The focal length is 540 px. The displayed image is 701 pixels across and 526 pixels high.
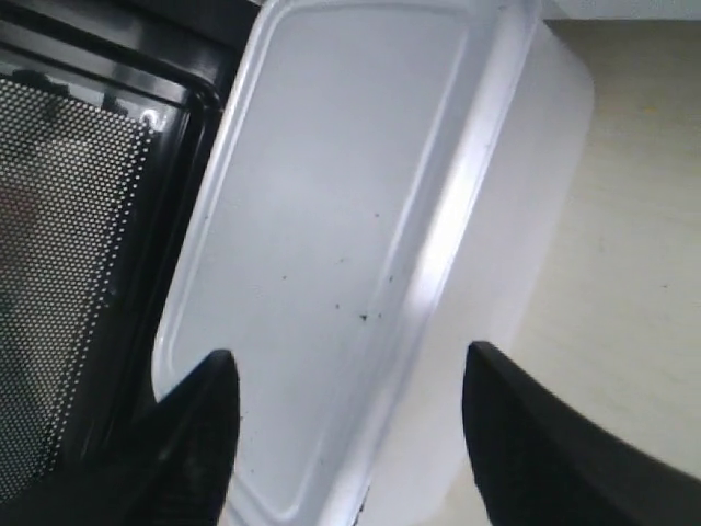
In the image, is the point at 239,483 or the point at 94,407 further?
the point at 94,407

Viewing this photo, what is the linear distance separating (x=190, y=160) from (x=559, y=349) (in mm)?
172

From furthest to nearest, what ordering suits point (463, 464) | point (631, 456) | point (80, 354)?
point (80, 354) → point (463, 464) → point (631, 456)

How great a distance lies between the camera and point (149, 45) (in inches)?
8.48

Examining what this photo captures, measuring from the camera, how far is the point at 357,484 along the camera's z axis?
14.1 centimetres

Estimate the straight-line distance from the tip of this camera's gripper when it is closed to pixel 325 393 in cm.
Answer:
3.4

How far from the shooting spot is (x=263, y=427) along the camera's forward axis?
0.172 m

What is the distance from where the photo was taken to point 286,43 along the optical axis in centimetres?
21.0

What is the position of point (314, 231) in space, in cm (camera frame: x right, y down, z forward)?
(-1.1, -0.3, 17.0)

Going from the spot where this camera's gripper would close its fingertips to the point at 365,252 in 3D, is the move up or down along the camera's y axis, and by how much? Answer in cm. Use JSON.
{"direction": "up", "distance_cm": 2.8}

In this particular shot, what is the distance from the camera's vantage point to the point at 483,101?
129mm

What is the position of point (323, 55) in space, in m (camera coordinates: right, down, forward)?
(-0.009, -0.064, 0.187)

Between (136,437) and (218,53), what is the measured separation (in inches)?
7.25

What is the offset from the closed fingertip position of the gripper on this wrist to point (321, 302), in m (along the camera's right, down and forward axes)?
(-0.008, -0.013, 0.040)

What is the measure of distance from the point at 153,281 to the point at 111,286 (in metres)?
0.019

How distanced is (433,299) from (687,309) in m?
0.079

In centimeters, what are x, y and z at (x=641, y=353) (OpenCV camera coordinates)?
(8.7, 3.4, 16.2)

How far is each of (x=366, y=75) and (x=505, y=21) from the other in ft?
0.157

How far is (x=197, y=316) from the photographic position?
8.88 inches

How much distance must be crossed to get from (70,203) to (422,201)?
0.165 meters

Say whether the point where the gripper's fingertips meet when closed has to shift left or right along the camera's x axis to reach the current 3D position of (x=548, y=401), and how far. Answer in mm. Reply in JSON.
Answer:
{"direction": "right", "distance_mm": 34}

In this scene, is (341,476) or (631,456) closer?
(631,456)

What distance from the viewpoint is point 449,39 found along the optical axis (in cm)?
14.1

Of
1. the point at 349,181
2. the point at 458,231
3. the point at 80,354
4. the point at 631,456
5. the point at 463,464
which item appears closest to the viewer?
the point at 631,456

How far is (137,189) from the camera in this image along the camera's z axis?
24.2 centimetres

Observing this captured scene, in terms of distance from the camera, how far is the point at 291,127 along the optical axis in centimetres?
19.4

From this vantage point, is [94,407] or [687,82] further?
[94,407]
